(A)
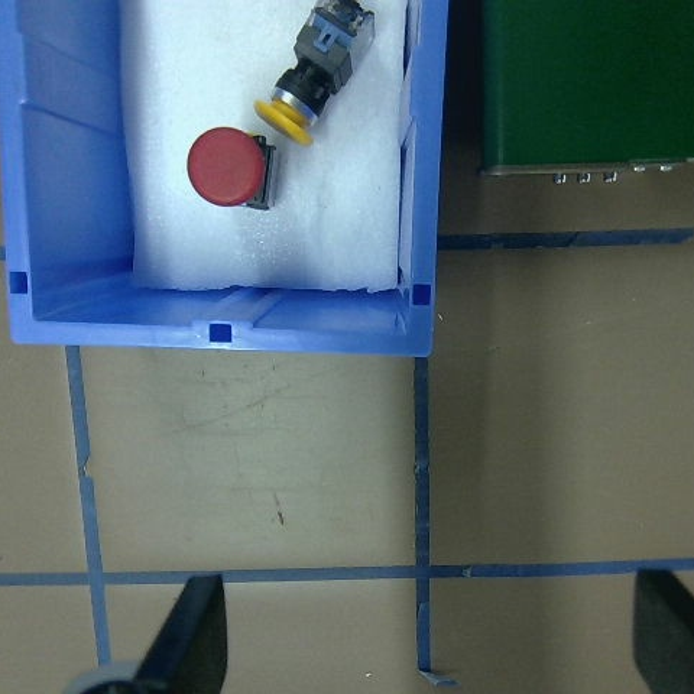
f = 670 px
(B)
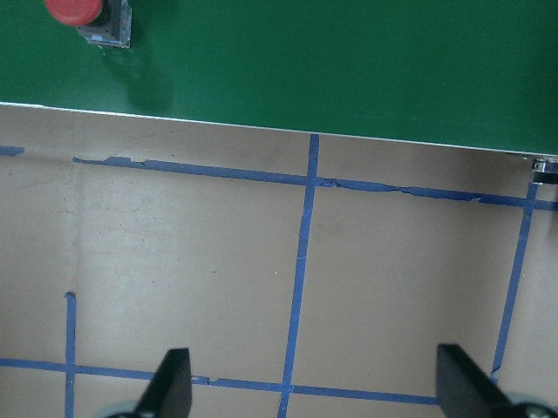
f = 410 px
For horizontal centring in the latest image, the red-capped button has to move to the right.
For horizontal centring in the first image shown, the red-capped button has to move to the right.
